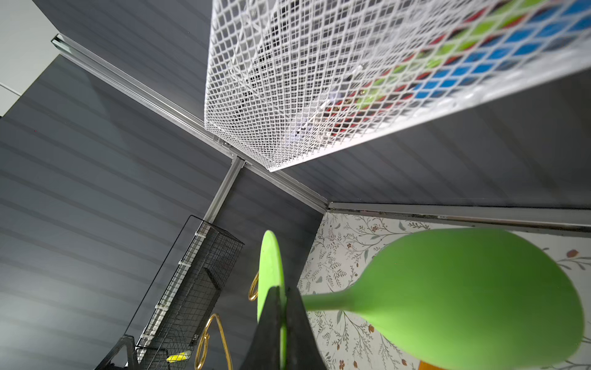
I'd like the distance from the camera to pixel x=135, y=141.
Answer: 63.0 cm
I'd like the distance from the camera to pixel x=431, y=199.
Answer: 44.5 cm
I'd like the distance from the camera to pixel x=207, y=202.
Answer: 69.6 cm
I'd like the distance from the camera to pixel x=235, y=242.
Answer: 70.8 cm
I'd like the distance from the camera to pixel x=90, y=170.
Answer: 58.4 cm
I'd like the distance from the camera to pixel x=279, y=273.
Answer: 9.1 cm
